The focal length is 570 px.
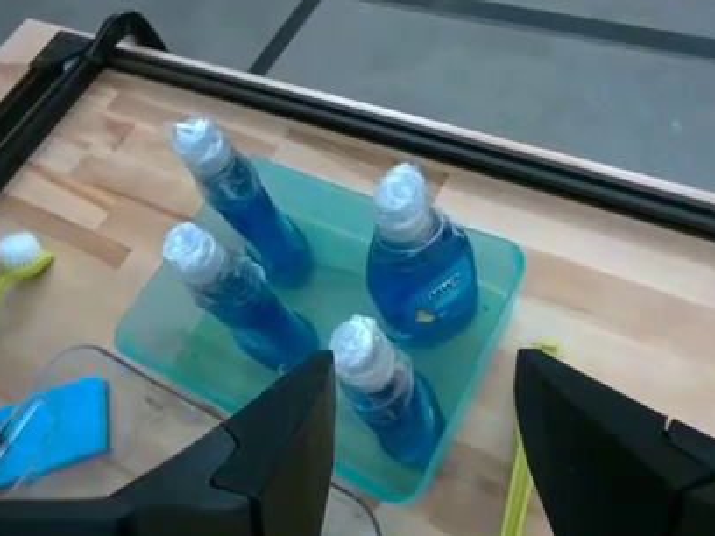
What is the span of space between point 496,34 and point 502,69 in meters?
0.150

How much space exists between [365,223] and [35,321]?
323 mm

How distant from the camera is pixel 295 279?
47.4 cm

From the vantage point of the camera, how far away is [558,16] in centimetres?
169.6

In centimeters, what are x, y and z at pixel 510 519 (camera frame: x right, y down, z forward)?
(9.6, 15.6, 34.4)

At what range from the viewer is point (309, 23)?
1978mm

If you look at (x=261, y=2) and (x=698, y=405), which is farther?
(x=261, y=2)

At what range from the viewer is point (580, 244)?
0.439 m

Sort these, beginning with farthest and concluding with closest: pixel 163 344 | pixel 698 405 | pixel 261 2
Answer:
pixel 261 2
pixel 163 344
pixel 698 405

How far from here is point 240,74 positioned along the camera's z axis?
61.0 centimetres

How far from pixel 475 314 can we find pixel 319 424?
13.98 inches

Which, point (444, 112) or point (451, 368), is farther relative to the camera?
point (444, 112)

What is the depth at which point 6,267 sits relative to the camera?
538 millimetres

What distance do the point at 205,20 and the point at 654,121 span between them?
158.9 cm

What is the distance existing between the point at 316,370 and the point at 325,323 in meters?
0.368

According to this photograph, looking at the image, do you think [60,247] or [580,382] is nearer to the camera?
[580,382]

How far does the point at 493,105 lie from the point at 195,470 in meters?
1.657

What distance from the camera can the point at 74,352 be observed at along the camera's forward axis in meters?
0.510

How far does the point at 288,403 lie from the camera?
8.1 centimetres

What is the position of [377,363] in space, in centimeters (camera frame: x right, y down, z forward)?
(1.0, 4.6, 27.2)

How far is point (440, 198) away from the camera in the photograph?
1.610 ft

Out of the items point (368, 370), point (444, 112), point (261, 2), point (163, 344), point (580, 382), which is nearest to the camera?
point (580, 382)

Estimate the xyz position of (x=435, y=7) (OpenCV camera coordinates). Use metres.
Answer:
(0.255, -0.843, 1.853)
